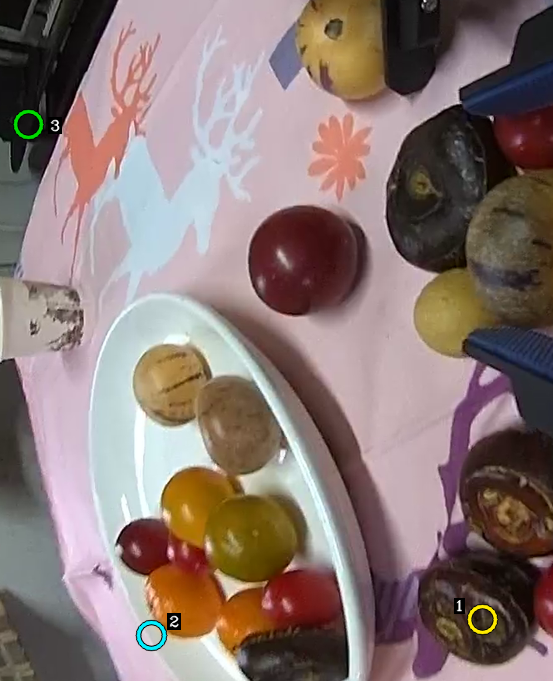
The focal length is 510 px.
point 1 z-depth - 13 centimetres.
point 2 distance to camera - 30 centimetres.
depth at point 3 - 109 centimetres.
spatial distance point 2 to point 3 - 118 centimetres.
